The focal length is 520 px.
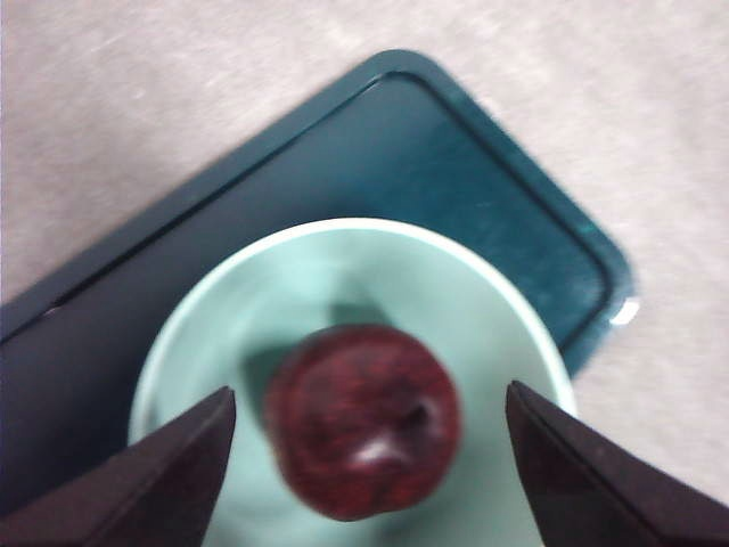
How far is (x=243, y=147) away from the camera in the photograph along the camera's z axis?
0.221 m

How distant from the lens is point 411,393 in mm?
150

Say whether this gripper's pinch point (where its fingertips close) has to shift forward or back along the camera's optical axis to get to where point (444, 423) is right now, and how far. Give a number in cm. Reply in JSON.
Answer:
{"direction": "forward", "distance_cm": 2.9}

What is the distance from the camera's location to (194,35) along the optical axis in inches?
9.35

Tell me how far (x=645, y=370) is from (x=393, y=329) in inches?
5.21

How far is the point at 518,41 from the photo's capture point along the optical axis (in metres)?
0.271

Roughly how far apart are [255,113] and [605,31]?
7.74 inches

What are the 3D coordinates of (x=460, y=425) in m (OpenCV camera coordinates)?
(0.027, 0.046, 0.159)

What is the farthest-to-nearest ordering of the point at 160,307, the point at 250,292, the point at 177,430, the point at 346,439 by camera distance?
the point at 160,307 > the point at 250,292 > the point at 346,439 > the point at 177,430

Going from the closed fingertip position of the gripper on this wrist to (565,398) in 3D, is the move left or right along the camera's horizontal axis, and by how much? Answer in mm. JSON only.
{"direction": "right", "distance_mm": 57}

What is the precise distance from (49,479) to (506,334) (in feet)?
0.527

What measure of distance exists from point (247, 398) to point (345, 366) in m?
0.061

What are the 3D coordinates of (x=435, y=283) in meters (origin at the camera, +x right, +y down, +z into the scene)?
(0.021, 0.003, 0.177)

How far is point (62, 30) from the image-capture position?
0.226 metres

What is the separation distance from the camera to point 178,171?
0.714 feet

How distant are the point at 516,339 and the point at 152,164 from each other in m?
0.161

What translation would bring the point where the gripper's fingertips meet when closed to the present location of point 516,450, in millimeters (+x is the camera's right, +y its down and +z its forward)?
(31, 9, -8)

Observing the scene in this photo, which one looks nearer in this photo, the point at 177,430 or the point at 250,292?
the point at 177,430

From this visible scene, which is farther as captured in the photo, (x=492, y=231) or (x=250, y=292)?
(x=492, y=231)

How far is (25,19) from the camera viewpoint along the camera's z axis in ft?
0.736

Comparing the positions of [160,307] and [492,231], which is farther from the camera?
[492,231]

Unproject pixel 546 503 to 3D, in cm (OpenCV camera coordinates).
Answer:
(3.4, 4.5, 10.1)

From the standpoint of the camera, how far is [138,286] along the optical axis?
19.9cm

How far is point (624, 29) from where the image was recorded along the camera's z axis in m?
0.287

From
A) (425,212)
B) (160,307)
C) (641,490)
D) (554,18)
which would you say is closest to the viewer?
(641,490)

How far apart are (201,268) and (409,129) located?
0.113 m

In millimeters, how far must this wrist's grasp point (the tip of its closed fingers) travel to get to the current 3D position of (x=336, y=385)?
28
